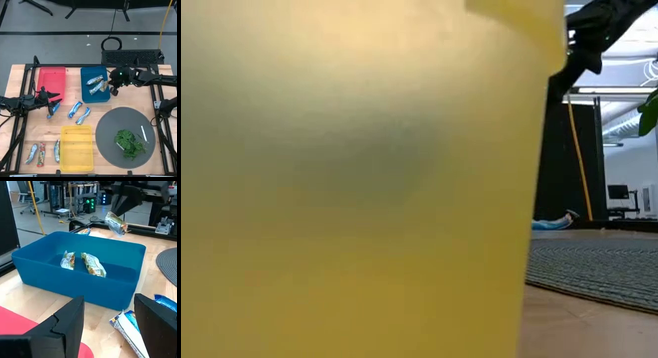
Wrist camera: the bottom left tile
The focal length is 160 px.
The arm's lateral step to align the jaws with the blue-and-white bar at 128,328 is 4.0 centimeters to the right.
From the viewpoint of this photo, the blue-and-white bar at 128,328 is 22.9 centimeters away.
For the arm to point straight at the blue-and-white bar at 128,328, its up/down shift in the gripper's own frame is 10.0 centimeters down.
